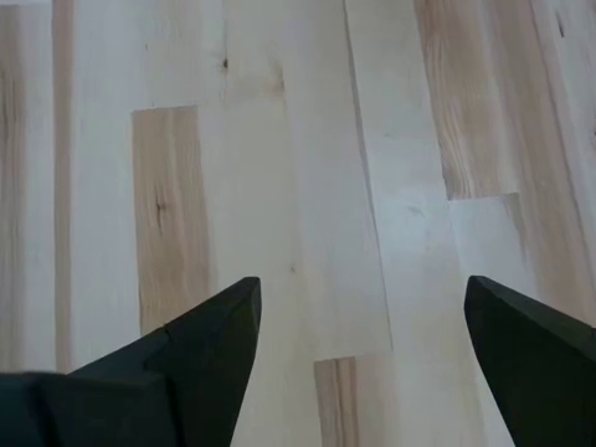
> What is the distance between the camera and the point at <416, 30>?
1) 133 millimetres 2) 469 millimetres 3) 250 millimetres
3
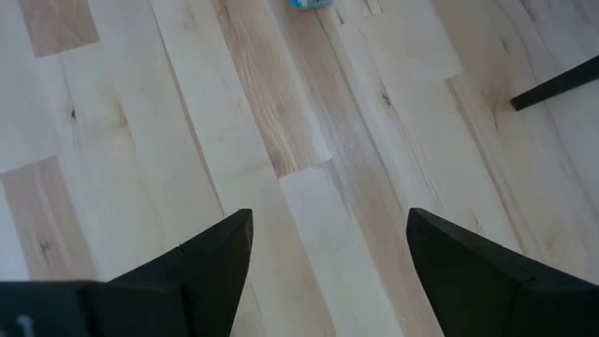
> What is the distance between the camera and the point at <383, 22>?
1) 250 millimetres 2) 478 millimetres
1
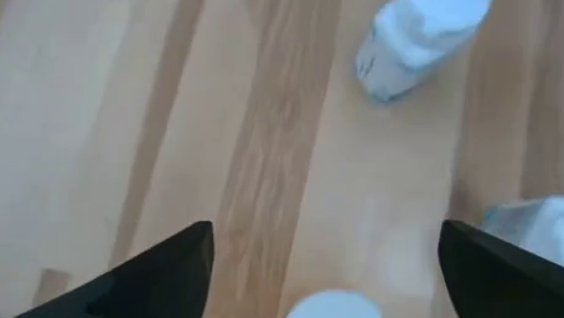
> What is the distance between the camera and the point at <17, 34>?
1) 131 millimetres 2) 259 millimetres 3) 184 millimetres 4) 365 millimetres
2
